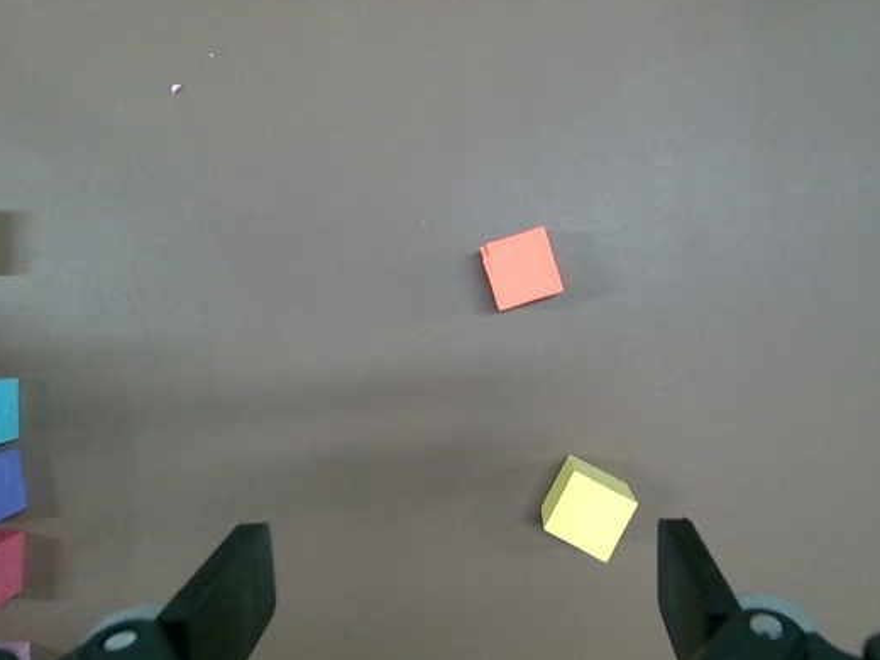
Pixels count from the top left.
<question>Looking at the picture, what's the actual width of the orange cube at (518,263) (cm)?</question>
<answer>5.8 cm</answer>
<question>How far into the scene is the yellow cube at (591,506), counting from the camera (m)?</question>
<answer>0.571 m</answer>
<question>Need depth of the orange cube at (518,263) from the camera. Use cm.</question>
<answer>56.4 cm</answer>
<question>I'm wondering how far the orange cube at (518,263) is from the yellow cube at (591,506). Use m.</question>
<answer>0.222 m</answer>
